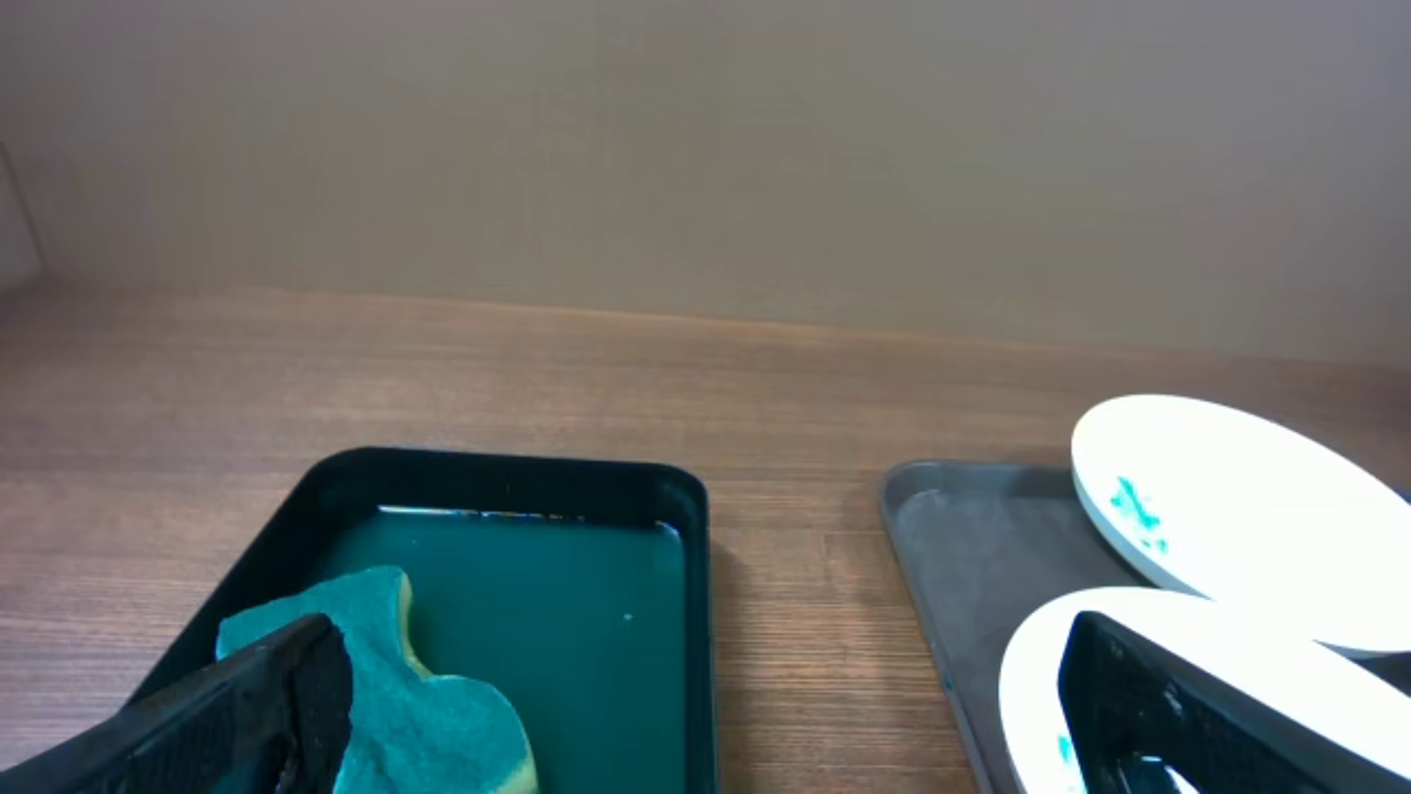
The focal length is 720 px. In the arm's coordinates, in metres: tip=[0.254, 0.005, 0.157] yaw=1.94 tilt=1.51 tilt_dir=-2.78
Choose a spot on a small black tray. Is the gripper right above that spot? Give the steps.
Small black tray: at (1002, 550)
Going straight down, the gripper lands: below the image
Offset right in the image ≈ 0.171 m
Offset up in the image ≈ 0.223 m
Image right, in the arm's axes = (cos(yaw), sin(yaw)) = (cos(1.94), sin(1.94)) = (-0.361, 0.933)
Image up, in the arm's axes = (-sin(yaw), cos(yaw)) = (-0.933, -0.361)
Move = offset right × image right + offset up × image up = 0.171 × (-0.361, 0.933) + 0.223 × (-0.933, -0.361) = (-0.270, 0.079) m
New position = tip + move = (0.254, 0.005) + (-0.270, 0.079) = (-0.016, 0.084) m
Distance to move = √((-0.270)² + 0.079²) = 0.281 m
Lined up (within 0.02 m)? 0.281 ≥ 0.02, so no
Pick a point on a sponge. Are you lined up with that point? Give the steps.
Sponge: at (437, 739)
Going straight down, the gripper lands: below the image
Offset right in the image ≈ -0.073 m
Offset up in the image ≈ 0.077 m
Image right, in the arm's axes = (cos(yaw), sin(yaw)) = (cos(1.94), sin(1.94)) = (-0.361, 0.933)
Image up, in the arm's axes = (-sin(yaw), cos(yaw)) = (-0.933, -0.361)
Move = offset right × image right + offset up × image up = -0.073 × (-0.361, 0.933) + 0.077 × (-0.933, -0.361) = (-0.045, -0.096) m
New position = tip + move = (0.254, 0.005) + (-0.045, -0.096) = (0.209, -0.091) m
Distance to move = √((-0.045)² + (-0.096)²) = 0.106 m
Lined up (within 0.02 m)? 0.106 ≥ 0.02, so no
